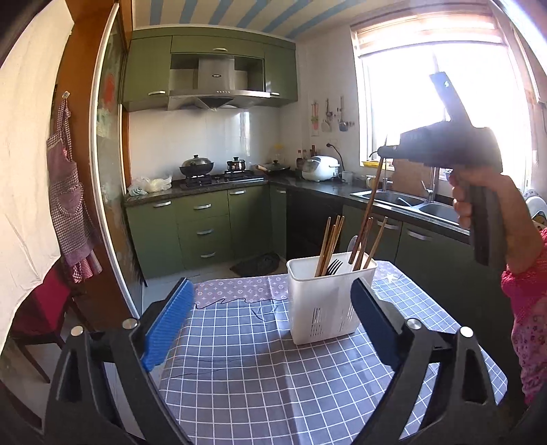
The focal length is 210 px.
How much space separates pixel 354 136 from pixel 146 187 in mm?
1856

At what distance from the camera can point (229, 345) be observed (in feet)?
1.138

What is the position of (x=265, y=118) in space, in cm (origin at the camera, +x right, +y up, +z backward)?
(-7.4, 125.8, -228.0)

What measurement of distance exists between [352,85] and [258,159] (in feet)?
4.390

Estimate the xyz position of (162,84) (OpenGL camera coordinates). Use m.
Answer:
(-0.937, 1.199, -1.324)

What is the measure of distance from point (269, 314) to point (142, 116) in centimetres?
215.8

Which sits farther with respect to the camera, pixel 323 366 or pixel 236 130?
pixel 236 130

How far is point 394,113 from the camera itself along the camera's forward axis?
1310 millimetres

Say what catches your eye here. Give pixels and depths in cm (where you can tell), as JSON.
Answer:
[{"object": "chopstick", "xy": [371, 199]}, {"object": "dark fork", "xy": [333, 267], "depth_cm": 33.8}, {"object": "checked tablecloth", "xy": [260, 370], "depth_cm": 29.4}, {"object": "white slotted utensil holder", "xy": [330, 301], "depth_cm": 31.0}, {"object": "red chair", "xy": [41, 308]}]

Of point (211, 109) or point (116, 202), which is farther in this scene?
point (211, 109)

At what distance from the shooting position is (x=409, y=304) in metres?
0.404

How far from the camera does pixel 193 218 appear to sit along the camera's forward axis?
166.7 cm

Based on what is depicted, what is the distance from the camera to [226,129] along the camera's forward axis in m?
2.098

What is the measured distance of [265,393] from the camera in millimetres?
248

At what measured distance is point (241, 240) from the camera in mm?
1946

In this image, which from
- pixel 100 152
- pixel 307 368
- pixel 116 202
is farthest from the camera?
pixel 116 202

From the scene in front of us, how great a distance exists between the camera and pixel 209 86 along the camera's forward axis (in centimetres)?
158.6

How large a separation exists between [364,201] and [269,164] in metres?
1.354
